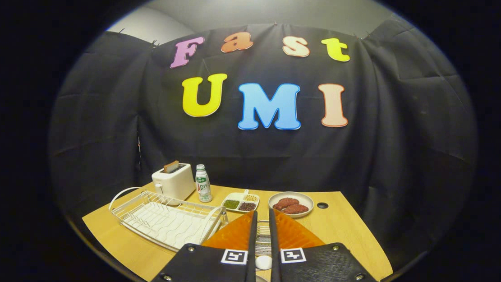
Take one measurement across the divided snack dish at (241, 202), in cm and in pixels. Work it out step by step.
Actual span ≈ 15.7 cm
Edges: (224, 201), (259, 201)
Apparent span = 259 - 224 = 35 px
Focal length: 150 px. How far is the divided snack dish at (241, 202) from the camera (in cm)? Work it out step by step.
Distance = focal length × actual span / apparent span = 150 × 15.7 / 35 = 67.3 cm
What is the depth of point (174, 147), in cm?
84.4
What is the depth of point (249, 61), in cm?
74.2
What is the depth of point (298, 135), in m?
0.82
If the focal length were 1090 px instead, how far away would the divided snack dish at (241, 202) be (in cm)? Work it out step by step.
Distance = focal length × actual span / apparent span = 1090 × 15.7 / 35 = 488.9 cm
